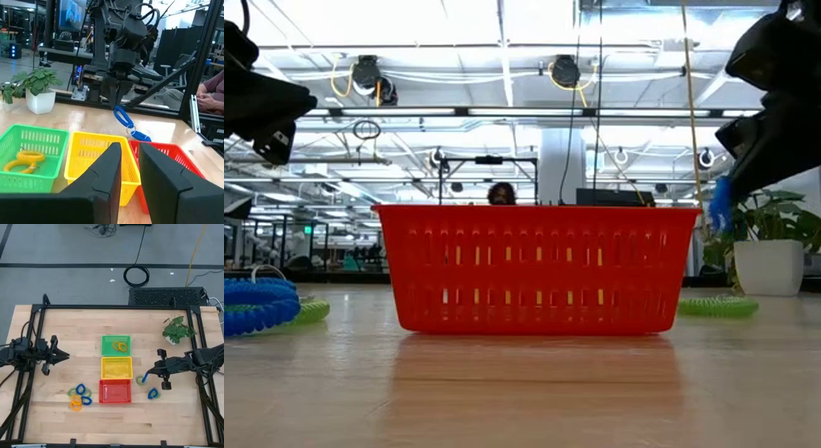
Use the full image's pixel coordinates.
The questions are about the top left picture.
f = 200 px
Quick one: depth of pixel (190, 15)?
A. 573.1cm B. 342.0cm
B.

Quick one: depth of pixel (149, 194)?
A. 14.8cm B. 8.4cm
B.

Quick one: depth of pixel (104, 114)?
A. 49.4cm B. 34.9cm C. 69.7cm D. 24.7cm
C.

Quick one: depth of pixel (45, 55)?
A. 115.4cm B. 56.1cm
A.

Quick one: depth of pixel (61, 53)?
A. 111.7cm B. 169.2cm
A.

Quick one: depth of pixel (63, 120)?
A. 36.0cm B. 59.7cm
B.

